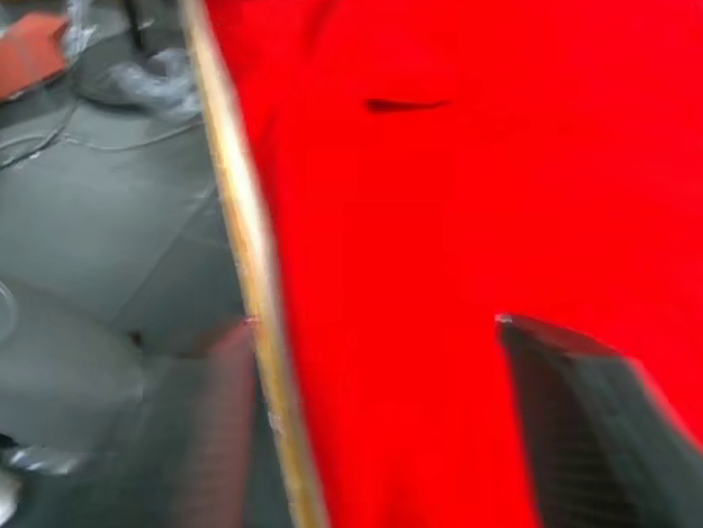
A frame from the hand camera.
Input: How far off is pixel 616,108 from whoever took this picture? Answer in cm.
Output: 25.9 centimeters
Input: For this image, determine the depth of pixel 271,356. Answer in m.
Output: 0.177 meters
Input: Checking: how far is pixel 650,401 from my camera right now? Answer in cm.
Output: 7.0 centimeters
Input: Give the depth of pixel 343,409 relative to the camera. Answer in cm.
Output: 16.6 centimeters
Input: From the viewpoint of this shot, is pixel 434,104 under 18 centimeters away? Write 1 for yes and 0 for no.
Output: 0
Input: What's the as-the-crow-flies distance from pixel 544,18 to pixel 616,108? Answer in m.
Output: 0.077 meters
